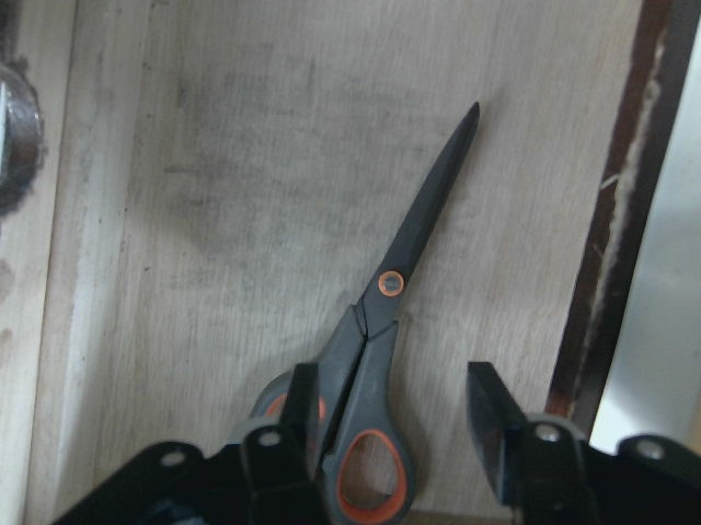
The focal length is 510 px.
**Question:** Need depth of the spot at pixel [9, 369] from the camera. I need it in cm. Tell me briefly.
**Answer:** From the lens, the spot at pixel [9, 369] is about 15.5 cm away.

**Question:** Need depth of the spot at pixel [388, 115] from the camera. I need it in cm. Tell me briefly.
**Answer:** From the lens, the spot at pixel [388, 115] is about 20.9 cm away.

**Question:** Need depth of the spot at pixel [599, 132] from the camera. I need it in cm. Tell me briefly.
**Answer:** From the lens, the spot at pixel [599, 132] is about 21.9 cm away.

**Question:** Need depth of the spot at pixel [473, 68] from the camera. I need it in cm. Tell me briefly.
**Answer:** From the lens, the spot at pixel [473, 68] is about 20.9 cm away.

**Question:** Need depth of the spot at pixel [483, 413] from the camera. I need it in cm. Tell me briefly.
**Answer:** From the lens, the spot at pixel [483, 413] is about 12.6 cm away.

**Question:** Need depth of the spot at pixel [647, 221] from the camera. I need it in cm. Tell me briefly.
**Answer:** From the lens, the spot at pixel [647, 221] is about 13.5 cm away.

